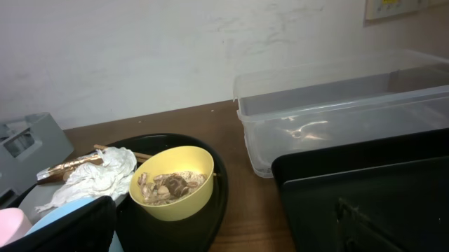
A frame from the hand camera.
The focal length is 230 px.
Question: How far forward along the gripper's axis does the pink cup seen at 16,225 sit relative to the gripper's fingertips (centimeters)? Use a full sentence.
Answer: Moving straight along its axis, the tool tip reaches the level of the pink cup seen at 16,225 after 9.4 cm.

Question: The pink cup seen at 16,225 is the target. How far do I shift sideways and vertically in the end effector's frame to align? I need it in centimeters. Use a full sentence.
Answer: The alignment correction needed for the pink cup seen at 16,225 in the gripper frame is 21.1 cm left and 11.7 cm down.

